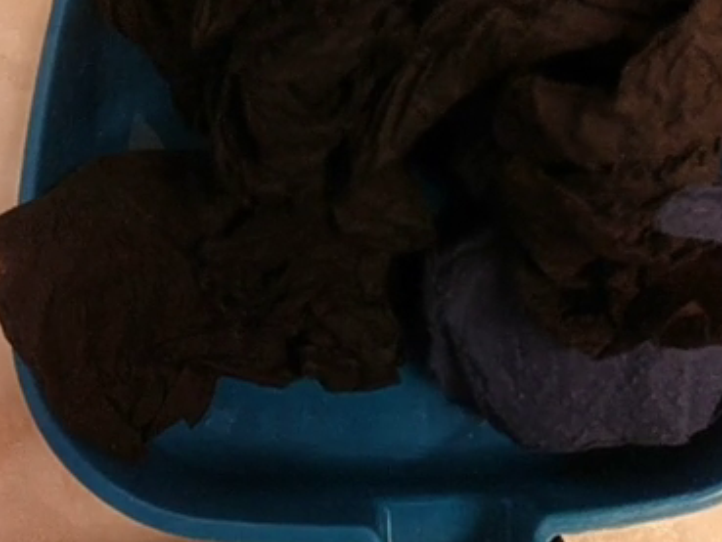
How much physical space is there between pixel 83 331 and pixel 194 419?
2.1cm

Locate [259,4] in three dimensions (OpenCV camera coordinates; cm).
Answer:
(-1.2, -2.9, 7.2)

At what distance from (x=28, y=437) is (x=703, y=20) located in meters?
0.113

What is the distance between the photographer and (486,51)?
0.075 m

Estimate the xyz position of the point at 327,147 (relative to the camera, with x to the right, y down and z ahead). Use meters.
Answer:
(-0.004, -0.014, 0.080)

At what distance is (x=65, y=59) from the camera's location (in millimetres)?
95

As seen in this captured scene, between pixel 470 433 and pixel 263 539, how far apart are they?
0.037m

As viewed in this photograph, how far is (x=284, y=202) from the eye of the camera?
8.4cm

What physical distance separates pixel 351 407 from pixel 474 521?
2.7 cm

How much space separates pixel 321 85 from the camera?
74 mm

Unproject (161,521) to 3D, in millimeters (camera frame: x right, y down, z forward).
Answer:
(-26, 32, 82)

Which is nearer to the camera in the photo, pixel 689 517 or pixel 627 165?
pixel 627 165

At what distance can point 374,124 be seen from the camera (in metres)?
0.078

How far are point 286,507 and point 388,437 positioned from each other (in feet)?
0.069

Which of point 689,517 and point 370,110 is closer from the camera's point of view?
point 370,110

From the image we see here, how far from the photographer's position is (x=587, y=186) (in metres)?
0.074

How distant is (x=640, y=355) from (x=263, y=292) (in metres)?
0.050

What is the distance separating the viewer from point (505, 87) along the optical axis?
0.077 m

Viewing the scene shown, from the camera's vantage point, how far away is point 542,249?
0.079 metres

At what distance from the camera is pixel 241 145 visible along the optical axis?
0.265ft
